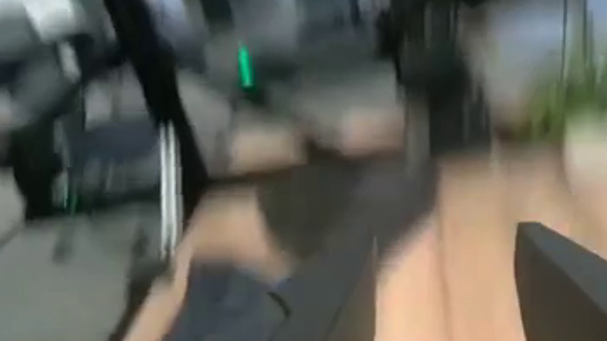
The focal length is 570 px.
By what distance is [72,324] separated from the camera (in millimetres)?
664

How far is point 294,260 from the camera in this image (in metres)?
0.639

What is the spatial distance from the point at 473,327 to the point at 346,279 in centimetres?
44.2

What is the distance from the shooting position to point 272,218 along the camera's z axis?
0.662m

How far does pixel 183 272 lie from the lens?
68.5 centimetres

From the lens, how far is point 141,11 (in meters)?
0.698

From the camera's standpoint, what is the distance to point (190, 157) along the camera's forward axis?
810mm

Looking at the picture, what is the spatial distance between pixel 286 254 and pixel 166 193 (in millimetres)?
213

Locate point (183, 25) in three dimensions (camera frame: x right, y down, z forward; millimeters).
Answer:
(-146, -182, 732)

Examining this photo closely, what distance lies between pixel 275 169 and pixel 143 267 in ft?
0.708

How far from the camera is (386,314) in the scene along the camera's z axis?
1.727ft

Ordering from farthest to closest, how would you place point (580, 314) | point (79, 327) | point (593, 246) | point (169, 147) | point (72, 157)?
1. point (72, 157)
2. point (169, 147)
3. point (79, 327)
4. point (593, 246)
5. point (580, 314)

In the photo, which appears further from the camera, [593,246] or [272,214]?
[272,214]

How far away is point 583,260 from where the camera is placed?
0.269 feet

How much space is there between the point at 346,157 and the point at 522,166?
24.0 centimetres

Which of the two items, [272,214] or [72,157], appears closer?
[272,214]

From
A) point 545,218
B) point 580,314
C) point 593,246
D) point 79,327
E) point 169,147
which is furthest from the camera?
point 169,147

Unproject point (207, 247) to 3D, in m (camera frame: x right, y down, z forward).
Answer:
(-0.112, 0.093, 0.716)

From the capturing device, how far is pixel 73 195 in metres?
0.899

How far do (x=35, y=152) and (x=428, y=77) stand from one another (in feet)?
1.808

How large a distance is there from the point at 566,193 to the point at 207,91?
49.3 cm

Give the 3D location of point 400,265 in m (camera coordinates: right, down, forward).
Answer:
(0.101, 0.098, 0.579)

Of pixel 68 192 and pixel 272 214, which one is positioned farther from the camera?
pixel 68 192
